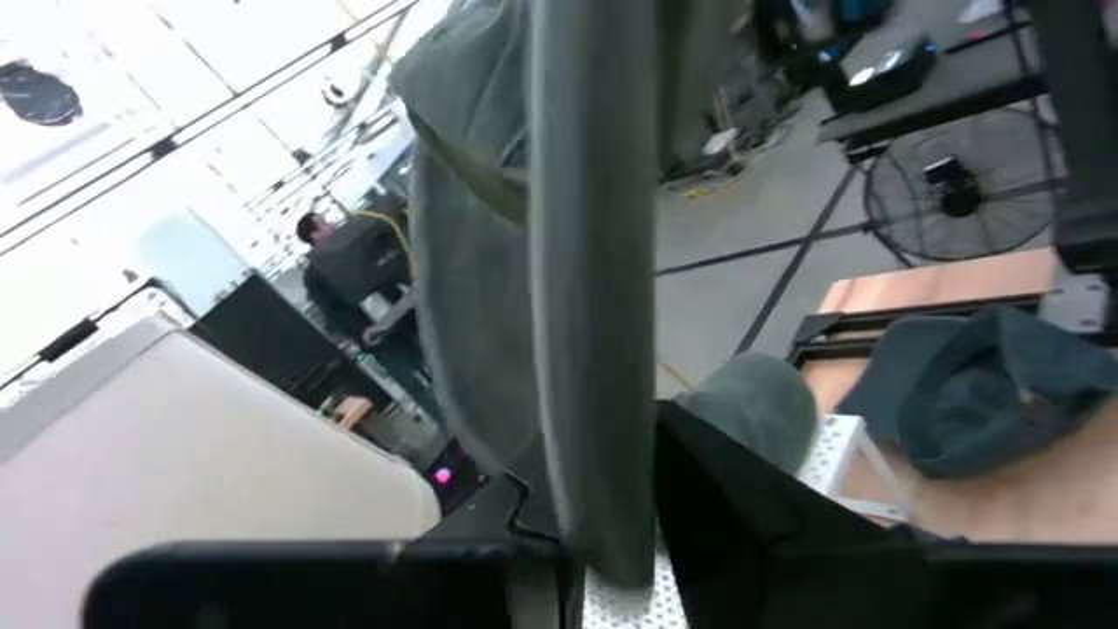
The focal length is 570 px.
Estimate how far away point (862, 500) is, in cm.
59.9
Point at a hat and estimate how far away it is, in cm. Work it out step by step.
Position in the image: (980, 385)
Opposite edges: (918, 470), (1033, 316)
Span in the image = sqrt((1033 - 918)^2 + (470 - 316)^2) = 192 px
Actual span: about 18.4 cm
Distance = focal length * actual span / span in the image = 570 * 18.4 / 192 = 54.6 cm
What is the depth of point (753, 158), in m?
4.45
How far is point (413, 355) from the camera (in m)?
3.36
